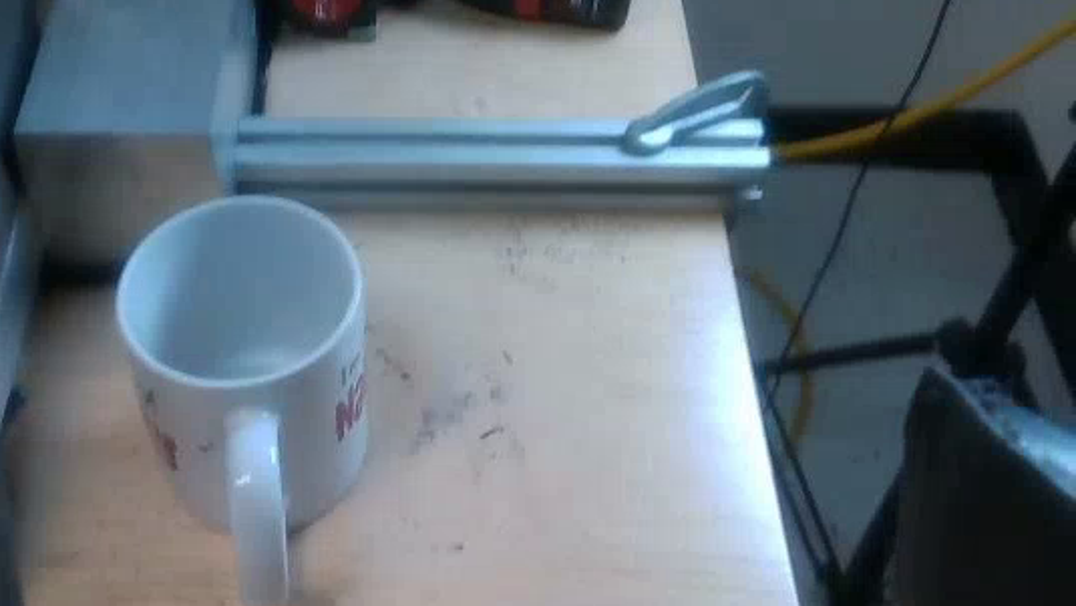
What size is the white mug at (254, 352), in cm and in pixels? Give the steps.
True size ≈ 12.2 cm
Opposite edges: (214, 201), (301, 523)
Size in pixels = √((301 − 214)² + (523 − 201)²) = 334 px
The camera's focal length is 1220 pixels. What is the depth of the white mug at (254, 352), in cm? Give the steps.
Depth = focal length × true size ÷ size in pixels = 1220 × 12.2 ÷ 334 = 44.6 cm
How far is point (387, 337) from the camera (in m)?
0.516
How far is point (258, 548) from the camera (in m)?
0.386
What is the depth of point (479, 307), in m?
0.528
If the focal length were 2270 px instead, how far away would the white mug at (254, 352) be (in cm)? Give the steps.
Depth = focal length × true size ÷ size in pixels = 2270 × 12.2 ÷ 334 = 82.9 cm
